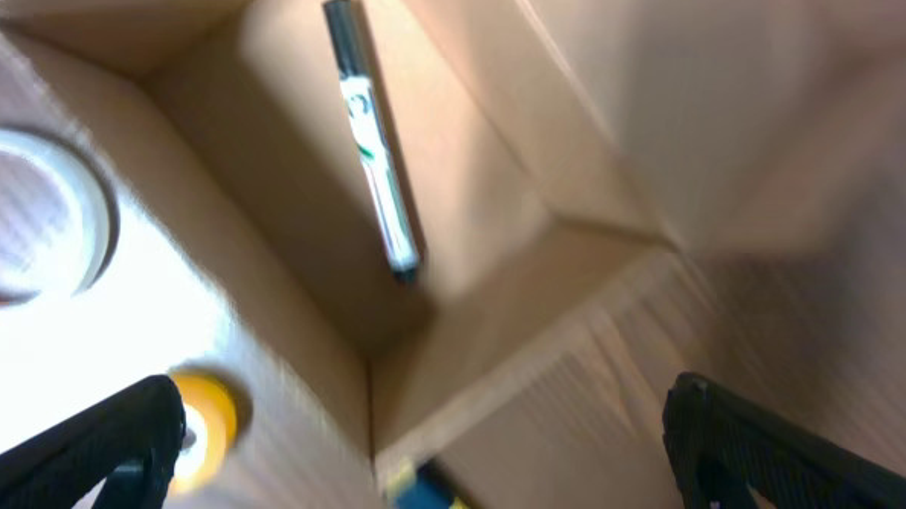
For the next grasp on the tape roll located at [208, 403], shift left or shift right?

Left, I think.

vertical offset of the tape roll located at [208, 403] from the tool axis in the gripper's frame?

You'd move 11cm down.

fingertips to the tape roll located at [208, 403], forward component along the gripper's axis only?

About 12cm along the axis.

